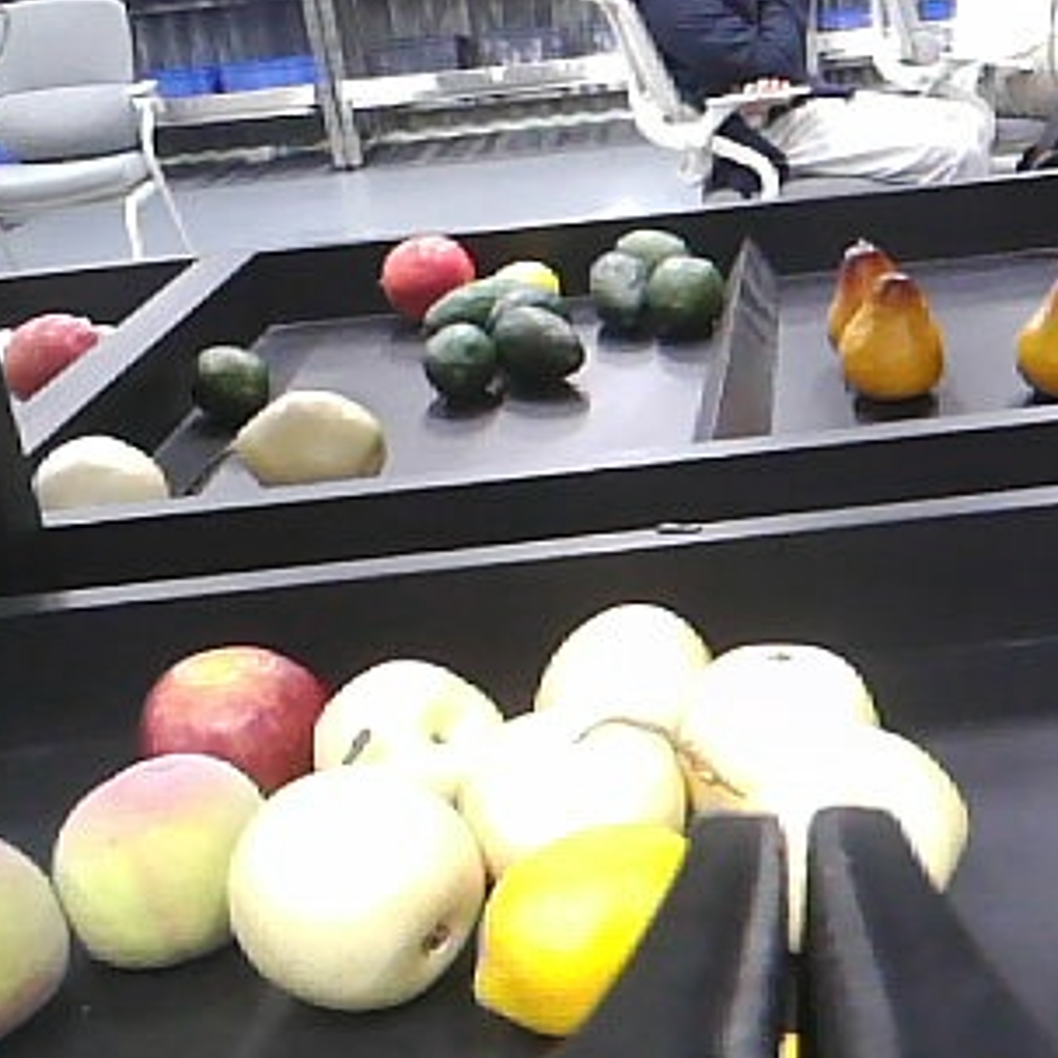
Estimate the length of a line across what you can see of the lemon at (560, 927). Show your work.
Real size ≈ 7.1 cm
Edges: (510, 1020), (616, 824)
Size in the image = √((616 − 510)² + (1020 − 824)²) = 223 px
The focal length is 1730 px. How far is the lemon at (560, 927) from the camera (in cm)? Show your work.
Depth = focal length × real size / size in the image = 1730 × 7.1 / 223 = 55.1 cm
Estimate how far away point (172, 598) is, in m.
0.813
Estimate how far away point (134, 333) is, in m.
1.297
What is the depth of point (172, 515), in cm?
90.8
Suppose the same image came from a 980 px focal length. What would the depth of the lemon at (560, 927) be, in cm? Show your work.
Depth = focal length × real size / size in the image = 980 × 7.1 / 223 = 31.2 cm
